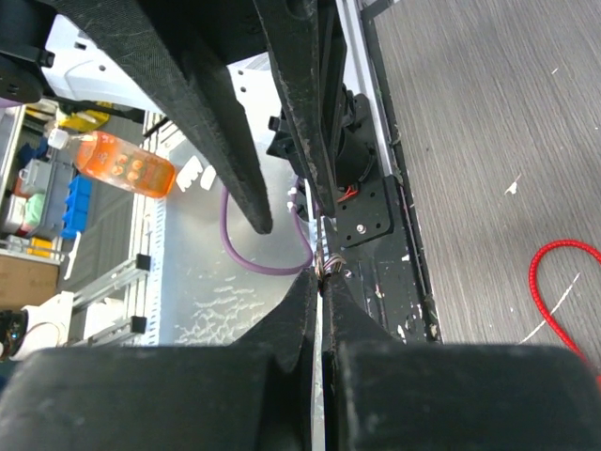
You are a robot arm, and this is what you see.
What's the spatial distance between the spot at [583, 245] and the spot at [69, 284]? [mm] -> 3494 millimetres.
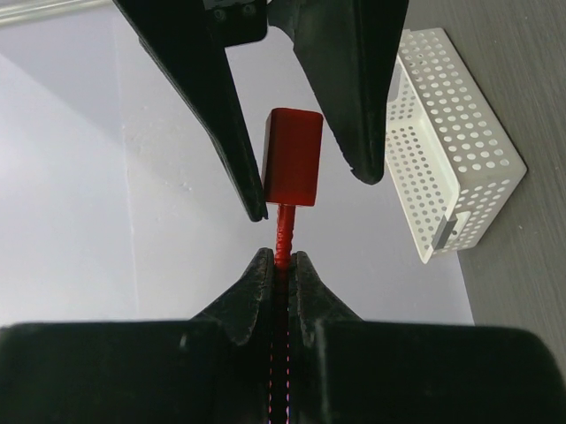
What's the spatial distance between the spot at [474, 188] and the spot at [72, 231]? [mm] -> 705 millimetres.
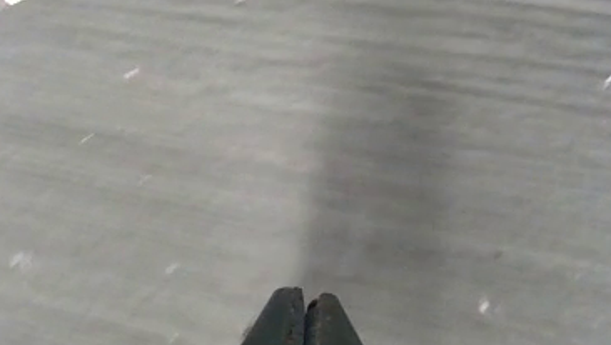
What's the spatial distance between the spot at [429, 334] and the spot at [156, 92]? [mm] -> 87 millimetres.
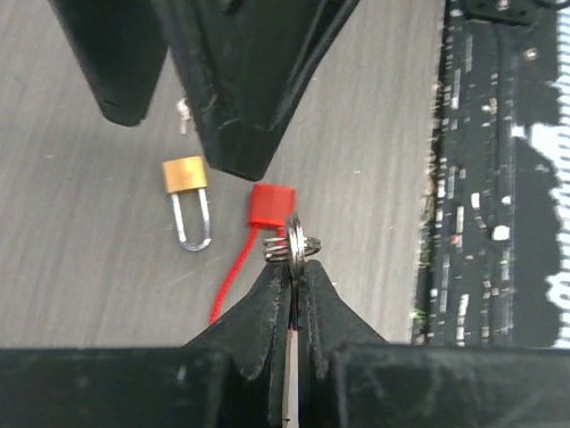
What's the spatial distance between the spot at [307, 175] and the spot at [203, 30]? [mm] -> 313 millimetres.
